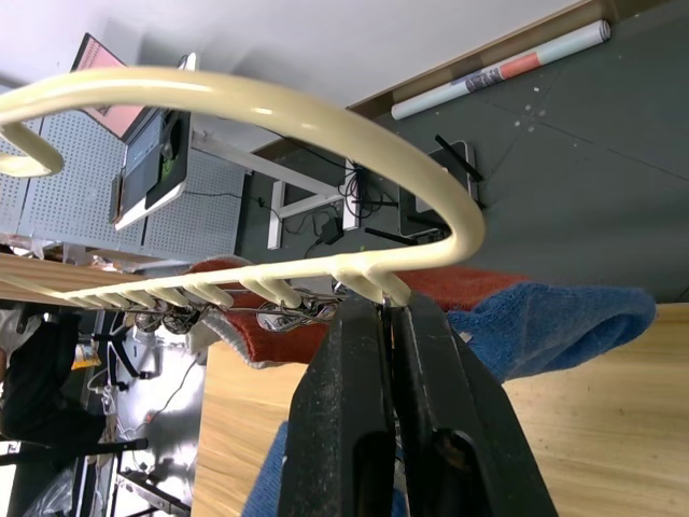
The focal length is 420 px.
The distance between the camera and point (575, 353) comes out to 165 millimetres.
From the look of it, point (248, 424) is 548 millimetres from the camera.
The z-distance from the camera to point (504, 52) is 1055 millimetres.
Seen from the camera, point (48, 111) lies at a depth of 76 millimetres.
